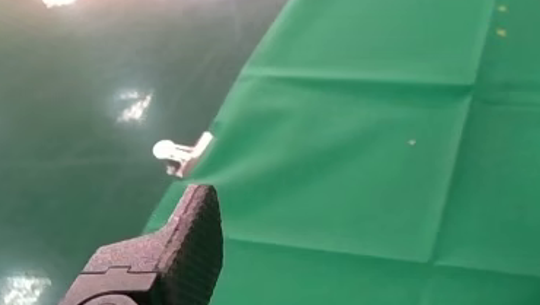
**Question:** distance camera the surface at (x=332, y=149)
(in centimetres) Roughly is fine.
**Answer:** The depth of the surface at (x=332, y=149) is 74 centimetres.

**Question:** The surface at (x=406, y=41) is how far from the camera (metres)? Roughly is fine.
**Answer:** From where the picture was taken, the surface at (x=406, y=41) is about 0.84 metres away.

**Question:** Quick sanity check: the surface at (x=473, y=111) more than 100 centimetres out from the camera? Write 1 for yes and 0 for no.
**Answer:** 0

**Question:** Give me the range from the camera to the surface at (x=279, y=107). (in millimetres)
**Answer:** The surface at (x=279, y=107) lies at roughly 804 millimetres from the camera.

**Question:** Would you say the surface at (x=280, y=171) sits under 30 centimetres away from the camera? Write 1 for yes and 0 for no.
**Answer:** 0

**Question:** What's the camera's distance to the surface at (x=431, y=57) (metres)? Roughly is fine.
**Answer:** The camera is separated from the surface at (x=431, y=57) by 0.81 metres.

